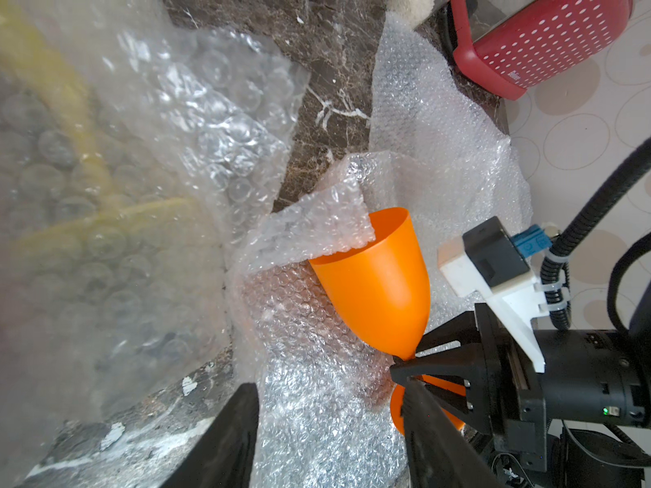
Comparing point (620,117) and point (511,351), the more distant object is point (620,117).
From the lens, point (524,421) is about 16.6cm away.
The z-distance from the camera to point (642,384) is 16.1cm.
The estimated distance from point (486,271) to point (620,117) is 61.2cm.
